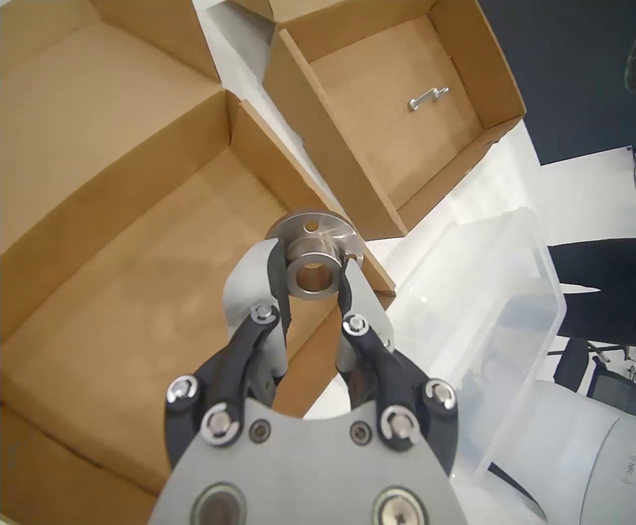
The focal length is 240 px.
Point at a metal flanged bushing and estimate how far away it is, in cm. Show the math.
Location: (319, 241)
Opposite edges: (286, 264), (357, 234)
Size in the image = √((357 - 286)² + (264 - 234)²) = 77 px
True size ≈ 4.2 cm
Depth = focal length · true size / size in the image = 240 · 4.2 / 77 = 13.1 cm
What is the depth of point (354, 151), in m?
0.210
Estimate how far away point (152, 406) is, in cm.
20.5
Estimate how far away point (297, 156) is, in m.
0.261
